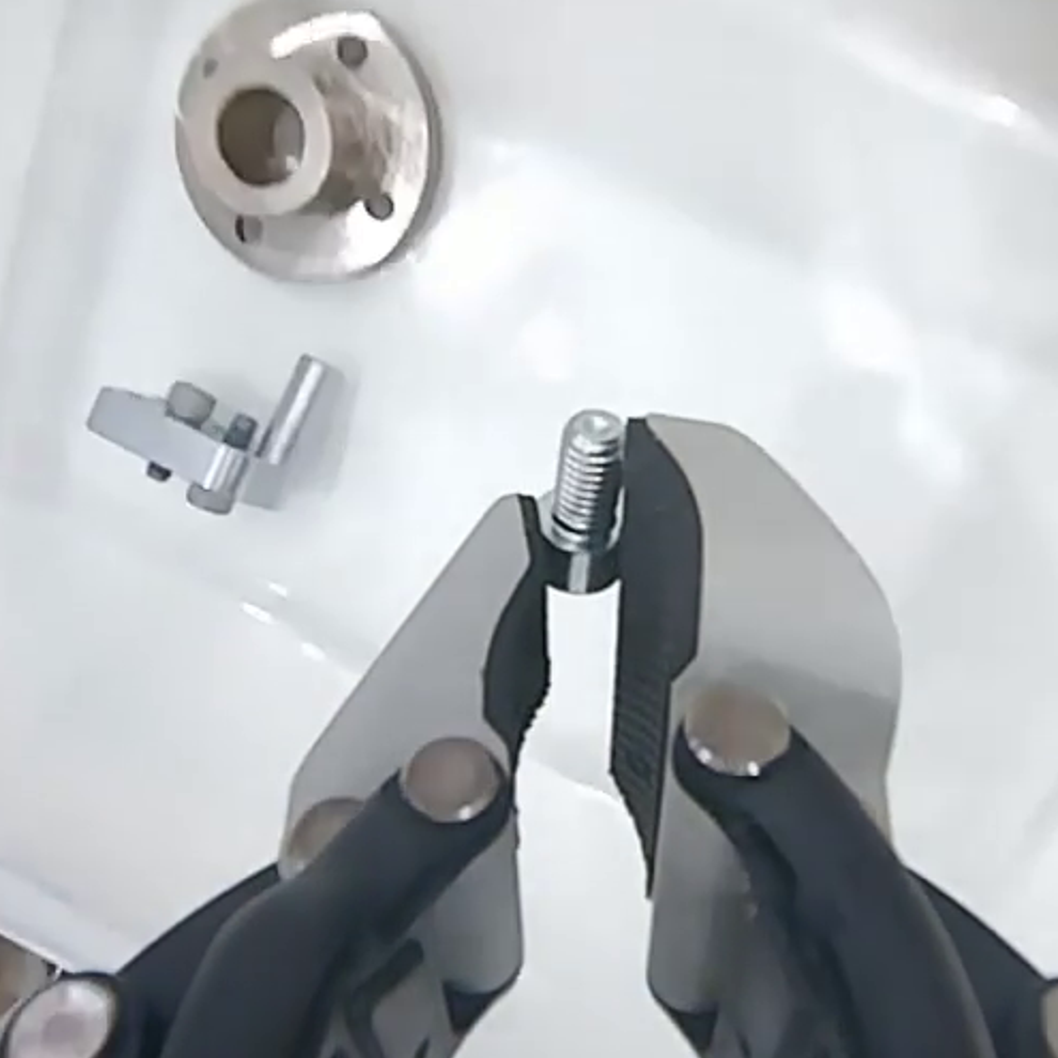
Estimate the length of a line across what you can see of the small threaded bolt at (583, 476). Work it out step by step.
Actual size ≈ 2.1 cm
Endpoints: (573, 593), (589, 412)
Apparent size = √((589 − 573)² + (593 − 412)²) = 182 px
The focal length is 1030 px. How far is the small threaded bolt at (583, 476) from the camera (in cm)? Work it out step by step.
Distance = focal length × actual size / apparent size = 1030 × 2.1 / 182 = 11.9 cm
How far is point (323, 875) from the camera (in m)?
0.077
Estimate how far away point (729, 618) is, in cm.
9.5
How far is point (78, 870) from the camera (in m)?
0.279
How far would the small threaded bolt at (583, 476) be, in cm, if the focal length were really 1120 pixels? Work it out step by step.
Distance = focal length × actual size / apparent size = 1120 × 2.1 / 182 = 12.9 cm
